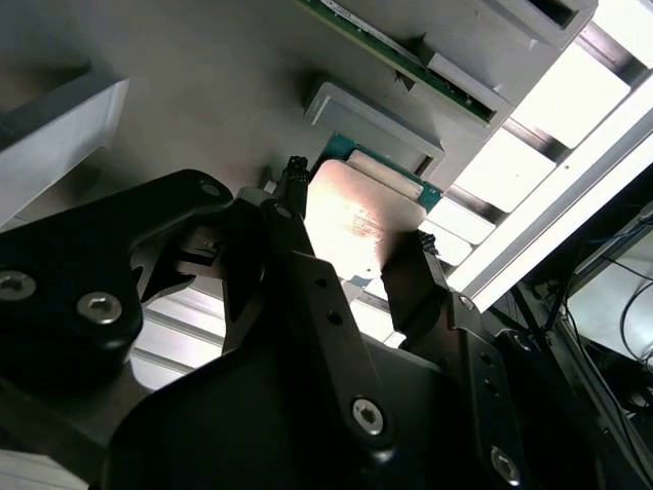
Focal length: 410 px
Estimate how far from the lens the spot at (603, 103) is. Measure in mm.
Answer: 171
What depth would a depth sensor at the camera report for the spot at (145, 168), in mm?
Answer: 185
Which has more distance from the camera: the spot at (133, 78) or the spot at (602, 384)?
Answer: spot at (602, 384)
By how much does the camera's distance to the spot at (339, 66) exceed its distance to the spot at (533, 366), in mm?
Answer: 56
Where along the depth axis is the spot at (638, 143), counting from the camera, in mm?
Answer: 181
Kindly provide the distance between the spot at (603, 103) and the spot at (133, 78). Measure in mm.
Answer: 195
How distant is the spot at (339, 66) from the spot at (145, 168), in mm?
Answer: 98
